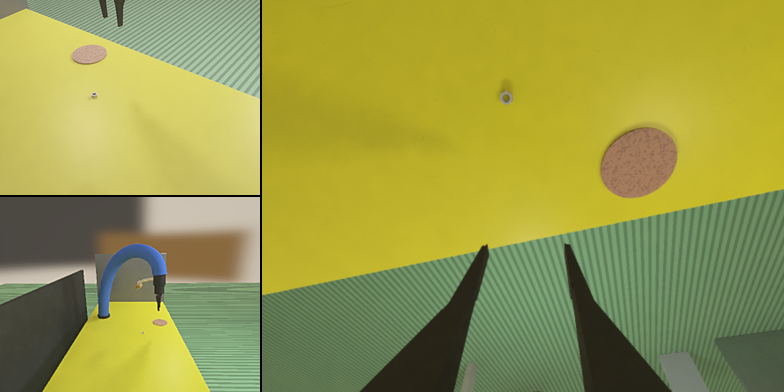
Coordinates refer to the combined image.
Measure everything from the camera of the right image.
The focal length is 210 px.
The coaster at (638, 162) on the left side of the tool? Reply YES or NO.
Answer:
NO
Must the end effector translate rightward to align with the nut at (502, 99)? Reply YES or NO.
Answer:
NO
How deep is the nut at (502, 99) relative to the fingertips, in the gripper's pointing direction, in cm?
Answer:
14cm
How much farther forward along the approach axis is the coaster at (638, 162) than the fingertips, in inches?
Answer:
6in
